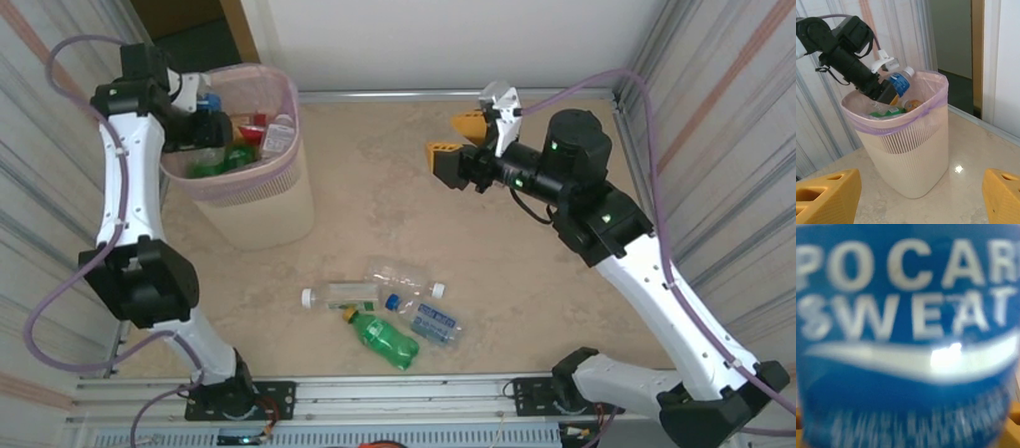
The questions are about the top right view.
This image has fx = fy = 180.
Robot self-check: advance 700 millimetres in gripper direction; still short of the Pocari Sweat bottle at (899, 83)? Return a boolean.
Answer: False
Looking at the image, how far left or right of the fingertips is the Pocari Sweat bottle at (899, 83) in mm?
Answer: Roughly 65 millimetres left for the Pocari Sweat bottle at (899, 83).
